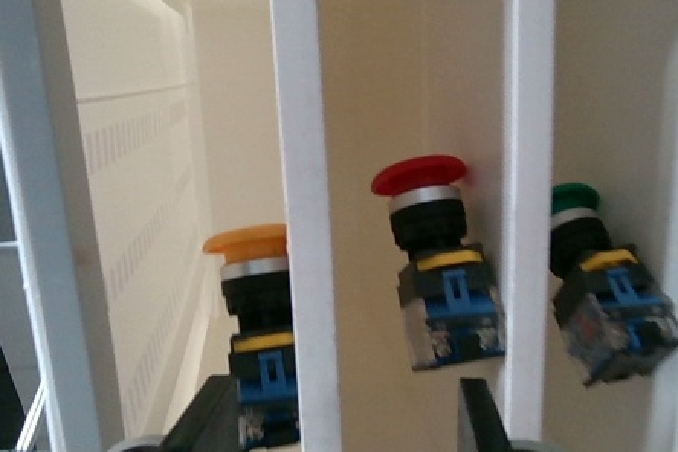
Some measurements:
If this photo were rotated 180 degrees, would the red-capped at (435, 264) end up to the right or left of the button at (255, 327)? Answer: left
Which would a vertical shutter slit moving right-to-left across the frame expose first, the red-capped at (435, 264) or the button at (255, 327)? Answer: the red-capped
